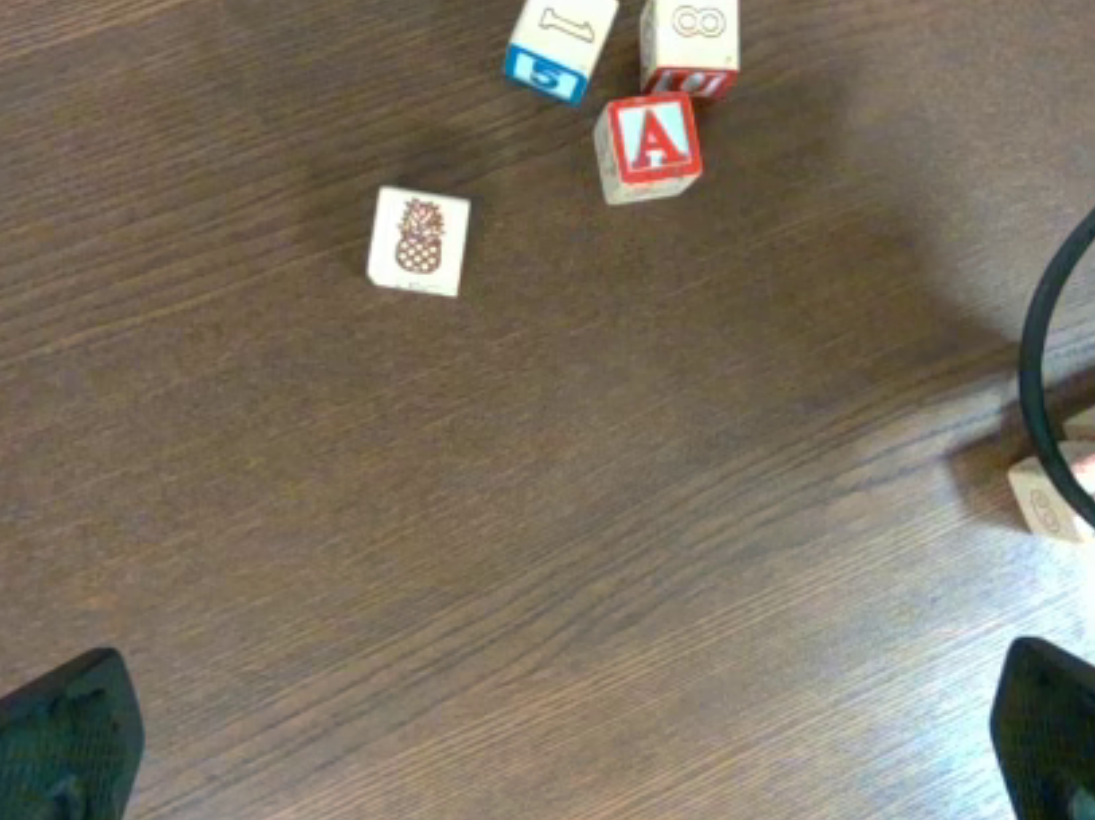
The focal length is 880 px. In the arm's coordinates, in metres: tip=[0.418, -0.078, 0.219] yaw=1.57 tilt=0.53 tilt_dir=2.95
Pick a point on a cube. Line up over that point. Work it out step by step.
Cube: at (566, 17)
Spot straight below the gripper: (500, 514)
Error right in the image ~ 0.019 m
Error up in the image ~ 0.173 m
Image right, in the arm's axes = (cos(yaw), sin(yaw)) = (cos(1.57), sin(1.57)) = (0.001, 1.000)
Image up, in the arm's axes = (-sin(yaw), cos(yaw)) = (-1.000, 0.001)
Move = error right * image right + error up * image up = 0.019 * (0.001, 1.000) + 0.173 * (-1.000, 0.001) = (-0.173, 0.019) m
Goal = tip + move = (0.418, -0.078) + (-0.173, 0.019) = (0.245, -0.059) m
Distance to move = sqrt((-0.173)**2 + 0.019**2) = 0.174 m
Lined up to begin with (within 0.02 m)? 0.174 >= 0.02, so no
